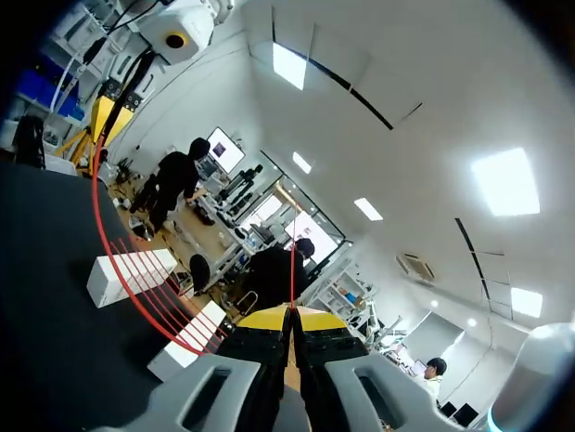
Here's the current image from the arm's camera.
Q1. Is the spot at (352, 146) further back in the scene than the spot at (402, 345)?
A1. No.

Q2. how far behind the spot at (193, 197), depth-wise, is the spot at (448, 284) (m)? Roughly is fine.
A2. 0.8m.

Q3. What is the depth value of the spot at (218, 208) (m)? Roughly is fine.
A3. 2.1m.

